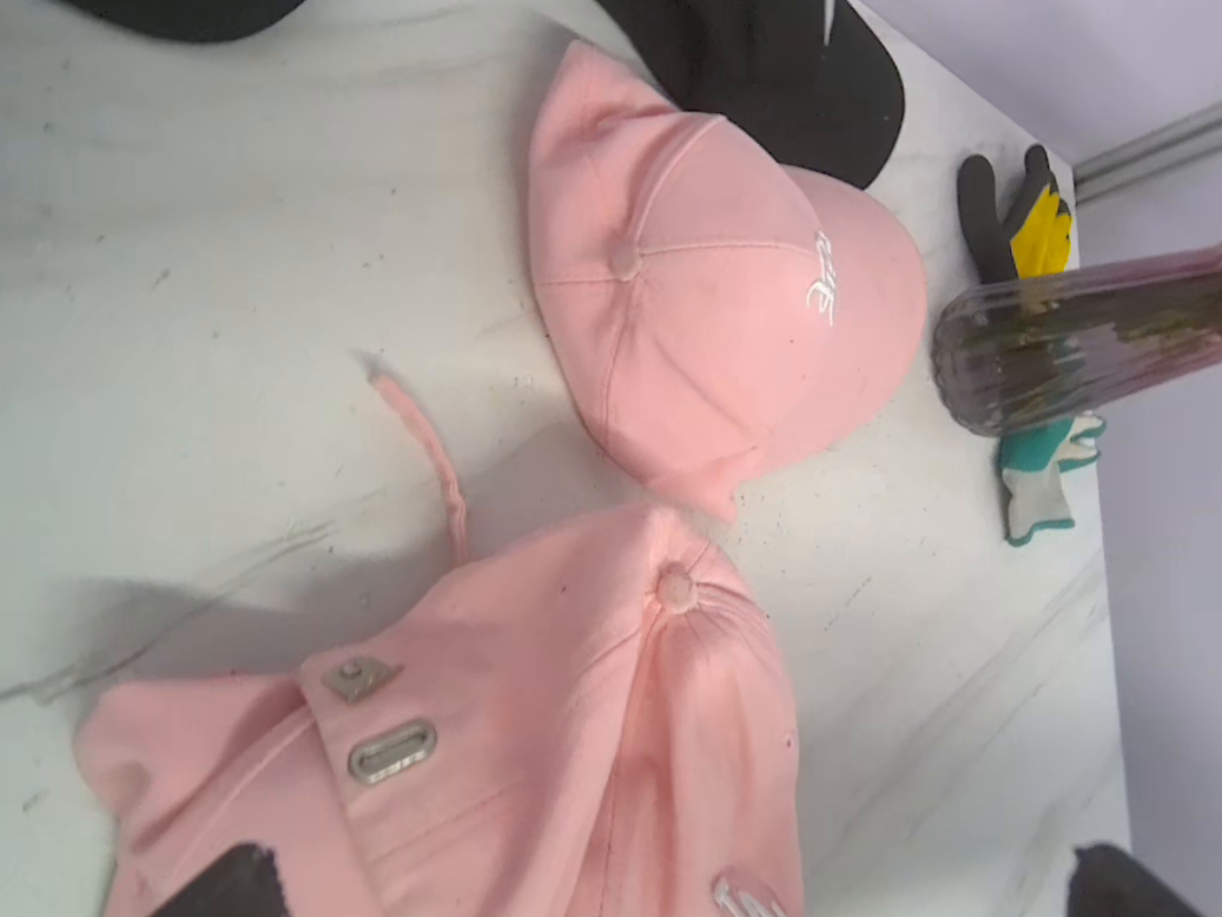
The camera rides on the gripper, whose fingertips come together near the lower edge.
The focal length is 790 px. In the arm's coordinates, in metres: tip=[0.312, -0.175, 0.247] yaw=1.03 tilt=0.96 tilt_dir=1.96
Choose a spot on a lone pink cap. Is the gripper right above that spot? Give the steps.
Lone pink cap: at (724, 285)
Spot straight below the gripper: (289, 759)
Gap right in the image ≈ 0.150 m
Gap up in the image ≈ 0.172 m
Image right, in the arm's axes = (cos(yaw), sin(yaw)) = (cos(1.03), sin(1.03)) = (0.515, 0.857)
Image up, in the arm's axes = (-sin(yaw), cos(yaw)) = (-0.857, 0.515)
Move = gap right * image right + gap up * image up = 0.150 * (0.515, 0.857) + 0.172 * (-0.857, 0.515) = (-0.070, 0.217) m
Target = tip + move = (0.312, -0.175) + (-0.070, 0.217) = (0.242, 0.042) m
Length of the move = sqrt((-0.070)^2 + 0.217^2) = 0.228 m
Lined up (within 0.02 m)? 0.228 >= 0.02, so no
